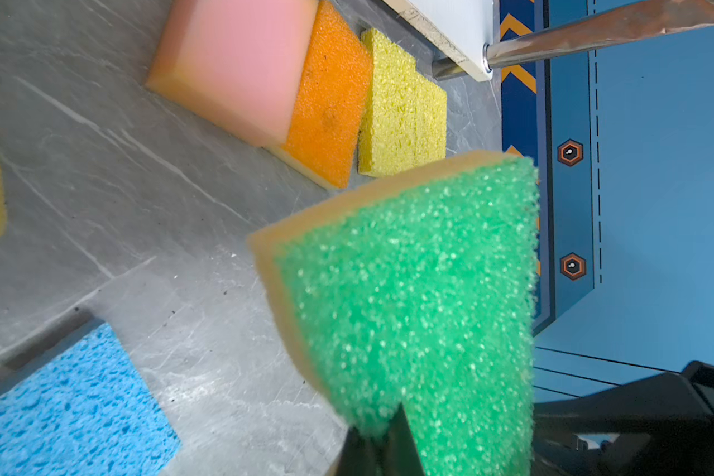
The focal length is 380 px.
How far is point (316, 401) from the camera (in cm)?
29.1
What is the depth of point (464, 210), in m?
0.089
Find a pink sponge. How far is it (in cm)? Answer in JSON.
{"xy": [226, 67], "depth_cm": 19.7}
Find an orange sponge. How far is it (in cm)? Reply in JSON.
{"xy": [316, 150], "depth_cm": 26.5}
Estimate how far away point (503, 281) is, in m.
0.104
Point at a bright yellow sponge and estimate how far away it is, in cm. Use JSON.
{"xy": [401, 134], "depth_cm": 36.8}
